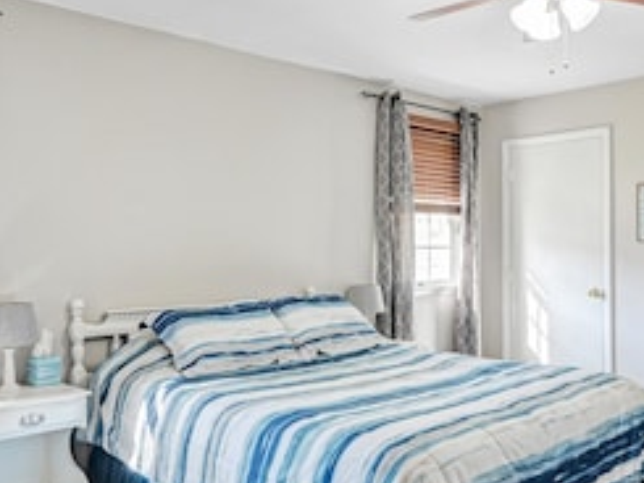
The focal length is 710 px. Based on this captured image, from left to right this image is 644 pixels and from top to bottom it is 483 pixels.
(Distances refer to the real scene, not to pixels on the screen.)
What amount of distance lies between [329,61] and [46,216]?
2032 millimetres

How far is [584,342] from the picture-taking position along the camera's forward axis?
5176 mm

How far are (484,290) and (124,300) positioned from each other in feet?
10.3

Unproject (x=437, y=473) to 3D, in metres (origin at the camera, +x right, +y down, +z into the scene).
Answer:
(0.34, 0.68, 2.09)

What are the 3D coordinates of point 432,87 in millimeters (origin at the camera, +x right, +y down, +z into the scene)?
(820, -1142, 5245)

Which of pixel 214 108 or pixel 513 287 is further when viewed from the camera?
pixel 513 287

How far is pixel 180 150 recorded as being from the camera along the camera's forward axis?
13.2ft

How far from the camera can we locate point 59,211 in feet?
11.6

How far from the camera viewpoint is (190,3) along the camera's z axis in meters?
3.49

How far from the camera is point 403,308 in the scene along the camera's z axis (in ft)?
16.6

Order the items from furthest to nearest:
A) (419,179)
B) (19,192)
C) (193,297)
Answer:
(419,179) > (193,297) > (19,192)

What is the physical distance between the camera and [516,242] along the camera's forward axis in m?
5.66

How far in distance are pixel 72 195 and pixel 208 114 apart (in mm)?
965

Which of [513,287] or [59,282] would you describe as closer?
[59,282]

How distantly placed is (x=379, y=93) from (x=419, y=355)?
209cm

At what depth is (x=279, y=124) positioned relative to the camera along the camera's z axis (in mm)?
4512

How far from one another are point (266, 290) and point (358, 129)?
1.34m

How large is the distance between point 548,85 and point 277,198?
7.12 ft

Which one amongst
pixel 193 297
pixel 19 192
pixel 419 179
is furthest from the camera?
pixel 419 179

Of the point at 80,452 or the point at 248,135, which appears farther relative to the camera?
the point at 248,135

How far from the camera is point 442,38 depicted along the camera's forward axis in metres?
3.98

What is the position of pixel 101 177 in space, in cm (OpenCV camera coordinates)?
(-114, -34, 369)

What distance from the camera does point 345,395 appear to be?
285 cm
